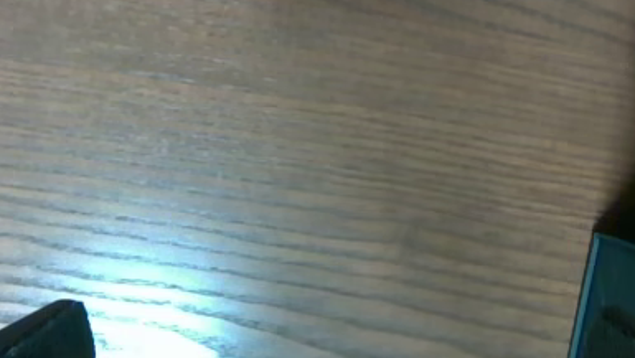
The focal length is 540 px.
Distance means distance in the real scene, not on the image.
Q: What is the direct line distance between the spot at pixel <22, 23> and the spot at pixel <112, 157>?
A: 7.8 cm
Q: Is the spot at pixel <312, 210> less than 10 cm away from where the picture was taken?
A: no
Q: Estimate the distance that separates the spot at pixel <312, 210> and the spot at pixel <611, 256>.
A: 17.0 cm
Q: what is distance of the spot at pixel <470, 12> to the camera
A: 28.5 cm
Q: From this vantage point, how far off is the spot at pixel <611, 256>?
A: 29.8 cm
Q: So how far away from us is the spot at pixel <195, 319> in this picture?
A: 29.0 cm
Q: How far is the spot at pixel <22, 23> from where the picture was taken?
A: 26.1 cm
